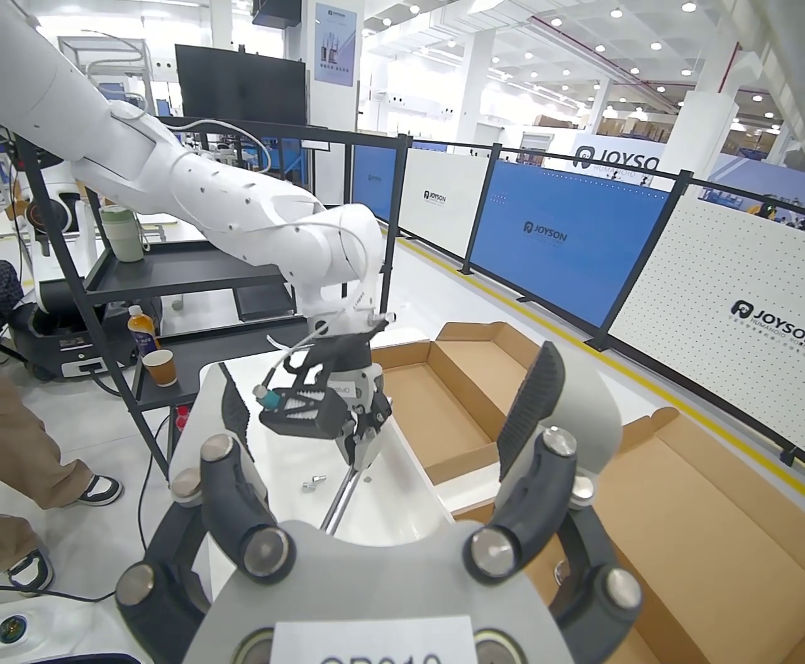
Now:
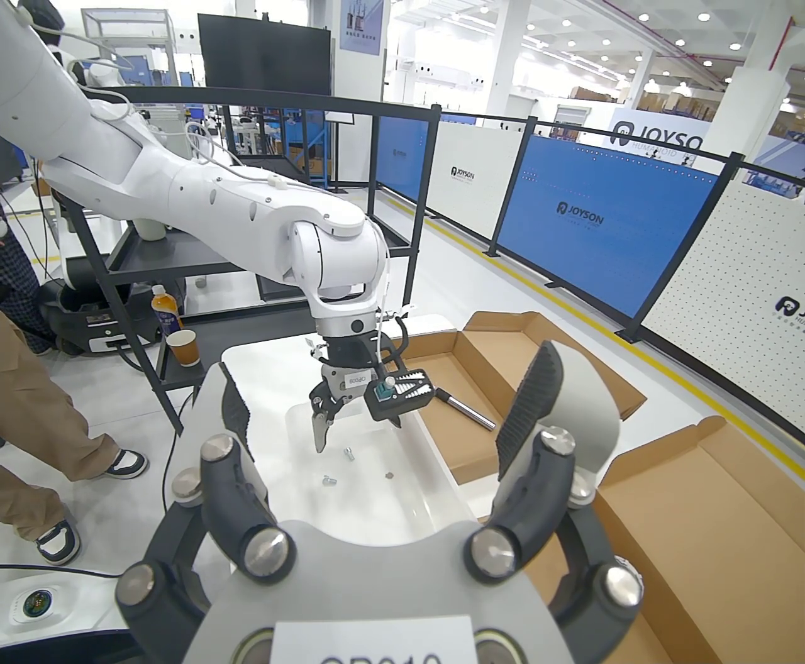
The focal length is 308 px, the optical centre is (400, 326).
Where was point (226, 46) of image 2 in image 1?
[203, 76]
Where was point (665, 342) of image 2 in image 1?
[631, 349]
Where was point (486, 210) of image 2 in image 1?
[458, 230]
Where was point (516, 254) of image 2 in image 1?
[488, 271]
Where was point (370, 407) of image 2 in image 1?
moved
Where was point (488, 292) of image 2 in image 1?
[463, 306]
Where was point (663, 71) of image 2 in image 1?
[619, 98]
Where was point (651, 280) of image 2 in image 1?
[615, 291]
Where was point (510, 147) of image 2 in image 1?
[479, 171]
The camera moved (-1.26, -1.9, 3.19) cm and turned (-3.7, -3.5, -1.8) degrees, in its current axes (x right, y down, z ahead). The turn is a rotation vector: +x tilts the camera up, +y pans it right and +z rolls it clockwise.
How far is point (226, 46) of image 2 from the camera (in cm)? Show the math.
In image 1: (203, 76)
Lens distortion: too large to triangulate
Estimated depth ≈ 192.5 cm
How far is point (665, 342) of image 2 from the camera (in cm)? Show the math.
In image 1: (631, 349)
Lens distortion: too large to triangulate
Estimated depth ≈ 163.3 cm
